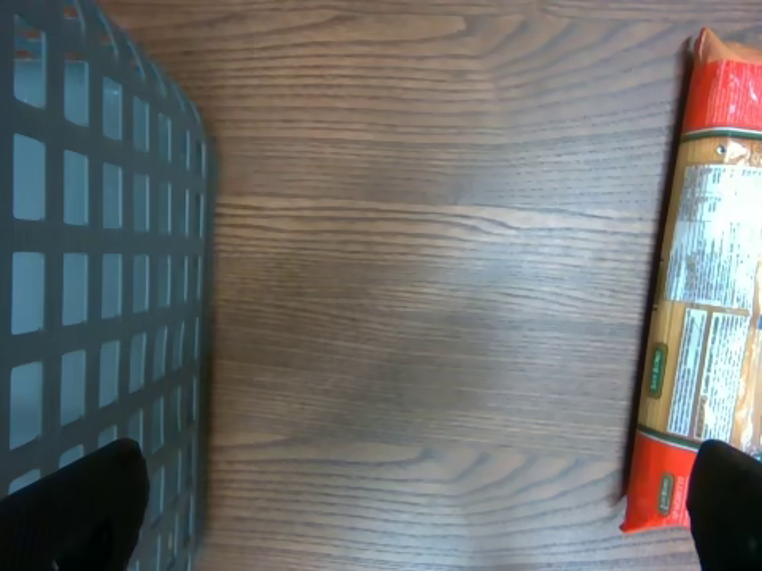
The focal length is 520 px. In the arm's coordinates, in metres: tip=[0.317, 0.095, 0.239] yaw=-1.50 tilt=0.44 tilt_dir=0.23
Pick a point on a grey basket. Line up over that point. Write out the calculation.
Grey basket: at (54, 164)
Spot straight below the gripper: (435, 330)
Error right in the picture ≈ -0.139 m
Error up in the picture ≈ 0.077 m
Picture right, in the arm's axes = (cos(yaw), sin(yaw)) = (cos(-1.50), sin(-1.50)) = (0.071, -0.997)
Picture up, in the arm's axes = (-sin(yaw), cos(yaw)) = (0.997, 0.071)
Move = error right × picture right + error up × picture up = -0.139 × (0.071, -0.997) + 0.077 × (0.997, 0.071) = (0.067, 0.144) m
Target = tip + move = (0.317, 0.095) + (0.067, 0.144) = (0.384, 0.239) m
Distance to move = √(0.067² + 0.144²) = 0.159 m
Lined up already (within 0.02 m)? 0.159 ≥ 0.02, so no
